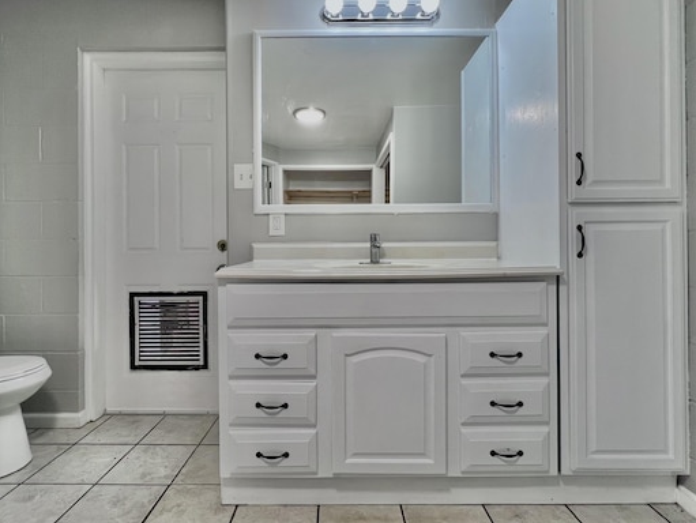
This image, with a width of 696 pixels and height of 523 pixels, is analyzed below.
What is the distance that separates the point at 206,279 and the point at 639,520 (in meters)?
2.07

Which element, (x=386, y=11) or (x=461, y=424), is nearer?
(x=461, y=424)

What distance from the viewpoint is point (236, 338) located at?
5.23 ft

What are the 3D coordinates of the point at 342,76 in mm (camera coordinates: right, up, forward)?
(-27, 867, 2200)

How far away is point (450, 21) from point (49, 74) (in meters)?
1.98

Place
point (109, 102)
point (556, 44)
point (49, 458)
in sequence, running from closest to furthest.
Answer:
1. point (556, 44)
2. point (49, 458)
3. point (109, 102)

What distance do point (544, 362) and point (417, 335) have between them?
0.43 metres

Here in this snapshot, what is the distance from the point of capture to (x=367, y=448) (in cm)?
162

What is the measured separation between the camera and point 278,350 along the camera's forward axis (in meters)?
1.59

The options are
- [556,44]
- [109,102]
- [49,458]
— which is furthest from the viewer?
[109,102]

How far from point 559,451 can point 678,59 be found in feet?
4.45

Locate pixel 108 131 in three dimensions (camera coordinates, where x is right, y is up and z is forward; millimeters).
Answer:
(-1285, 697, 2466)

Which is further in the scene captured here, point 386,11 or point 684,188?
point 386,11

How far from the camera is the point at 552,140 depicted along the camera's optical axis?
1654 mm

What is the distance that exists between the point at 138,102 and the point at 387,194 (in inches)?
56.5

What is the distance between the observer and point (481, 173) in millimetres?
2213

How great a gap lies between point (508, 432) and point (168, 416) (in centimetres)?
177

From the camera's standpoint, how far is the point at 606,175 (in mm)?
1604

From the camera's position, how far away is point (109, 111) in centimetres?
246

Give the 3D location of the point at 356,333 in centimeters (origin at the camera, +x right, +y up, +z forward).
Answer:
(3, -24, 161)

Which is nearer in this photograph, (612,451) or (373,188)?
(612,451)

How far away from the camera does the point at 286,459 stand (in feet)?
5.29

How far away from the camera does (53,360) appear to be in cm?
237
